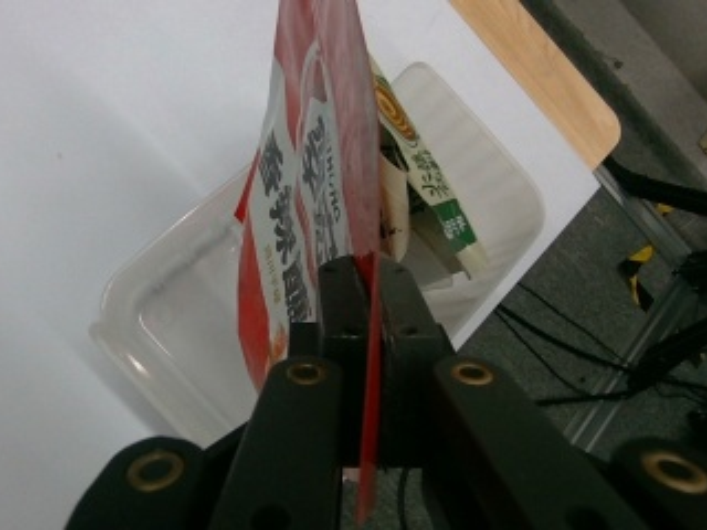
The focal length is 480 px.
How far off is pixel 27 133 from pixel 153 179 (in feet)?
0.266

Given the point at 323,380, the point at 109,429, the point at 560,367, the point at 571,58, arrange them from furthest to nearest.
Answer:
the point at 571,58 → the point at 560,367 → the point at 109,429 → the point at 323,380

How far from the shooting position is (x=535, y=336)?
45.18 inches

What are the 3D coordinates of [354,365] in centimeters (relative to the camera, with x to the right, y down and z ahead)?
(0.0, 1.7, 8.0)

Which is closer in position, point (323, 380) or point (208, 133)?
point (323, 380)

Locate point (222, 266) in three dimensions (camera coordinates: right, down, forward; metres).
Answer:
(-0.087, 0.001, 0.312)

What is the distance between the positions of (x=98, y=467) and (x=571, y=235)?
118.8 cm

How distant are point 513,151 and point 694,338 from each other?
981mm

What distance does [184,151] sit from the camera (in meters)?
0.319

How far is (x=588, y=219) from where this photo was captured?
1.249 meters

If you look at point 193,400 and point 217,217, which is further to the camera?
point 217,217

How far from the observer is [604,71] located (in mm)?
1338

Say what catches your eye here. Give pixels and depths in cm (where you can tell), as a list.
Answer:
- bag (314,166)
- container (171,321): 29.5 cm

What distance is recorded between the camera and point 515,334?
1133 mm

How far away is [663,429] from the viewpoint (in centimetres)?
120.8

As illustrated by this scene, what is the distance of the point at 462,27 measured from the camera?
41.7 centimetres

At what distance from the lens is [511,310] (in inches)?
44.61

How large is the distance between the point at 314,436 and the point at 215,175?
0.290 m
